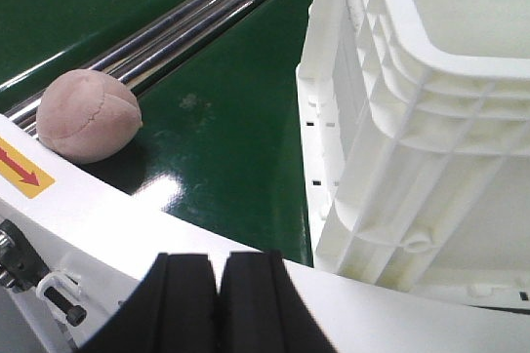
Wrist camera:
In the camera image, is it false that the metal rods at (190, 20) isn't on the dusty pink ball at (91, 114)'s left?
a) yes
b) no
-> b
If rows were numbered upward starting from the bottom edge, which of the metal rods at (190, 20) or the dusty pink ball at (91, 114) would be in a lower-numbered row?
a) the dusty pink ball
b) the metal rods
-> a
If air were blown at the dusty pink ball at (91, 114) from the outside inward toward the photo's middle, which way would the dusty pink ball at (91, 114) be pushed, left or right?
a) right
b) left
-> a
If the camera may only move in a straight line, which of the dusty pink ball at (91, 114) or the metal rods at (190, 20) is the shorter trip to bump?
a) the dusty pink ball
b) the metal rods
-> a
